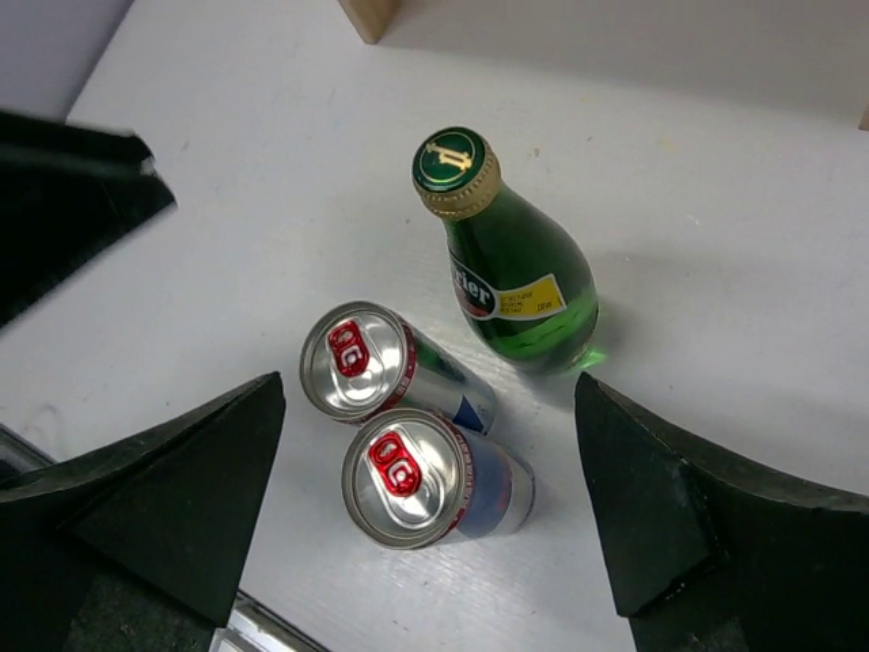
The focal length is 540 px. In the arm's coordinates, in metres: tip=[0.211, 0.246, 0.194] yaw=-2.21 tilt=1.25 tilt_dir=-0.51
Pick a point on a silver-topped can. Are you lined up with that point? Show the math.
Silver-topped can: at (424, 481)
Going straight down, the gripper lands at: (559, 457)
Offset right in the image ≈ -0.024 m
Offset up in the image ≈ -0.021 m
Image right, in the arm's axes = (cos(yaw), sin(yaw)) = (cos(-2.21), sin(-2.21)) = (-0.597, -0.803)
Image up, in the arm's axes = (-sin(yaw), cos(yaw)) = (0.803, -0.597)
Move = offset right · image right + offset up · image up = -0.024 · (-0.597, -0.803) + (-0.021) · (0.803, -0.597) = (-0.003, 0.032) m
Target = tip + move = (0.211, 0.246) + (-0.003, 0.032) = (0.208, 0.278) m
Length of the move = √((-0.003)² + 0.032²) = 0.032 m
Lined up (within 0.02 m)? 0.032 ≥ 0.02, so no
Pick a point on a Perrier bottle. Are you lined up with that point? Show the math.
Perrier bottle: at (523, 284)
Going straight down, the gripper lands at: (559, 457)
Offset right in the image ≈ 0.015 m (measured in the arm's xy plane; from this camera angle, the point appears left of the landing spot)
Offset up in the image ≈ 0.056 m
Image right, in the arm's axes = (cos(yaw), sin(yaw)) = (cos(-2.21), sin(-2.21)) = (-0.597, -0.803)
Image up, in the arm's axes = (-sin(yaw), cos(yaw)) = (0.803, -0.597)
Move = offset right · image right + offset up · image up = 0.015 · (-0.597, -0.803) + 0.056 · (0.803, -0.597) = (0.036, -0.045) m
Target = tip + move = (0.211, 0.246) + (0.036, -0.045) = (0.247, 0.201) m
Length of the move = √(0.036² + (-0.045)²) = 0.058 m
Lined up (within 0.02 m)? 0.058 ≥ 0.02, so no
